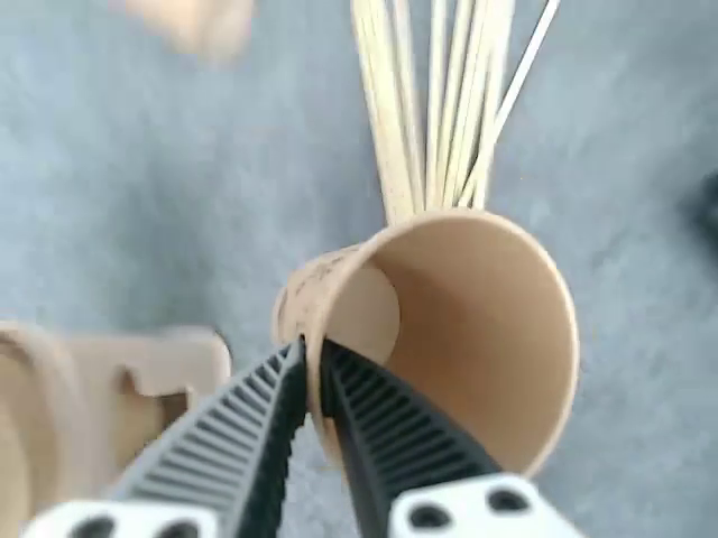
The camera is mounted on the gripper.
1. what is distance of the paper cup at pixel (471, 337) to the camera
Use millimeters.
181 millimeters
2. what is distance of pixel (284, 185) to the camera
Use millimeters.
277 millimeters
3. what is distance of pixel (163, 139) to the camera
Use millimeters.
287 millimeters
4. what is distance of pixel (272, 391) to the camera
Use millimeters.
109 millimeters
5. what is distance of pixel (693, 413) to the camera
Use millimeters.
250 millimeters
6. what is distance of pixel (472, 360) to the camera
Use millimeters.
180 millimeters
